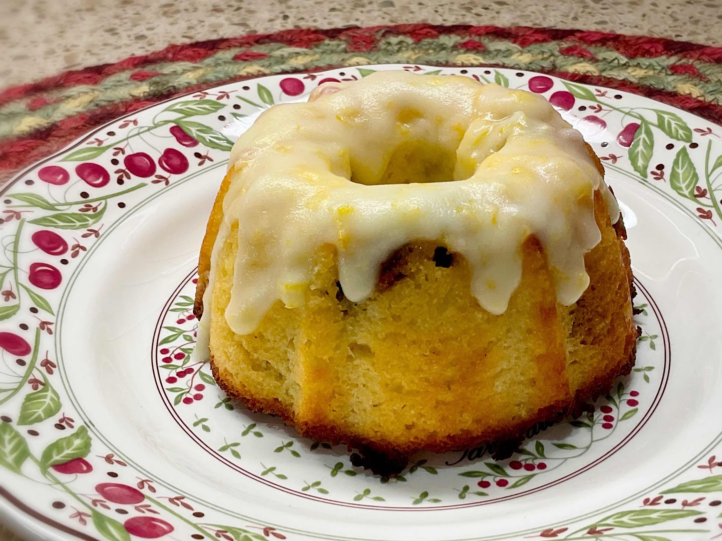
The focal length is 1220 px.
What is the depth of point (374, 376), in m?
0.274
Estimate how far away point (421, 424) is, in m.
0.277
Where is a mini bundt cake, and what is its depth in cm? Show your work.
Position in the image: (413, 266)
Endpoints: (199, 263), (631, 276)
Span in the image = sqrt((631 - 199)^2 + (276 - 263)^2) = 432 px
Physical span: about 9.8 cm
Depth = focal length * physical span / span in the image = 1220 * 9.8 / 432 = 27.7 cm
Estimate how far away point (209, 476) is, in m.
0.275
